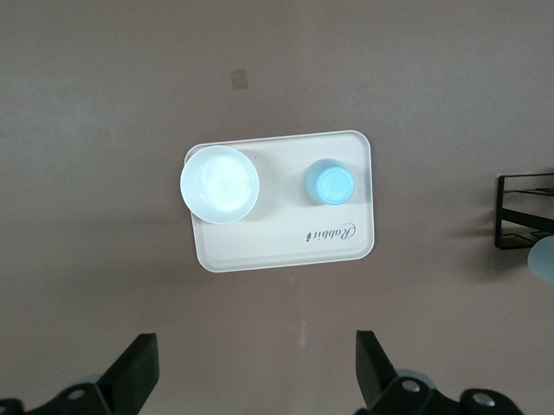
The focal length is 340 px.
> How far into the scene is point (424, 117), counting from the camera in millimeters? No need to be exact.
553mm.
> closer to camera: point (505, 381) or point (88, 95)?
Point (88, 95).
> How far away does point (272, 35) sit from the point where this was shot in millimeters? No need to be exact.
526mm.
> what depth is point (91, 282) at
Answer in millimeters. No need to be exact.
590mm.
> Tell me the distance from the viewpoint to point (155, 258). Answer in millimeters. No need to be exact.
585mm.
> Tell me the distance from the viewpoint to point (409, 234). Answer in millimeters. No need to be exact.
588mm.
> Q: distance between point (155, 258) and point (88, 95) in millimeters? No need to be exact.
288mm.
